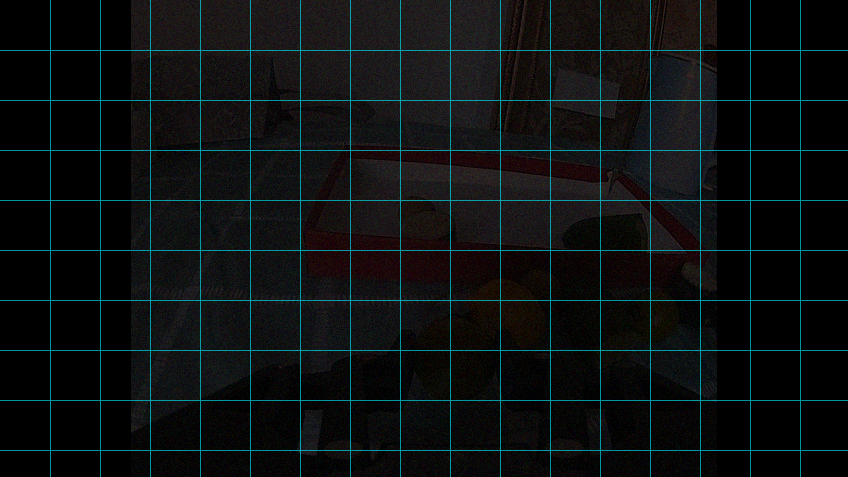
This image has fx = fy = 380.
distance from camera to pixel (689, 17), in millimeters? 727
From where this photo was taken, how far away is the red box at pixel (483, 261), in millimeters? 235
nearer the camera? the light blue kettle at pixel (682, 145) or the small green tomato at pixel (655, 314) small green tomato
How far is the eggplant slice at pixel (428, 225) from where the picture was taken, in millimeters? 242
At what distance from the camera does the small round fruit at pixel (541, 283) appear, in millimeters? 223
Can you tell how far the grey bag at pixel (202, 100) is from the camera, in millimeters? 444
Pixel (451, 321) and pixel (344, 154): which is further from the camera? pixel (344, 154)
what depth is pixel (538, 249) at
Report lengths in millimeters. 232
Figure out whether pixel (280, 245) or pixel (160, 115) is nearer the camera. pixel (280, 245)
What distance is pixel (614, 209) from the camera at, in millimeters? 387
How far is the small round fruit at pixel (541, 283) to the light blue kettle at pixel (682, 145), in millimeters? 491
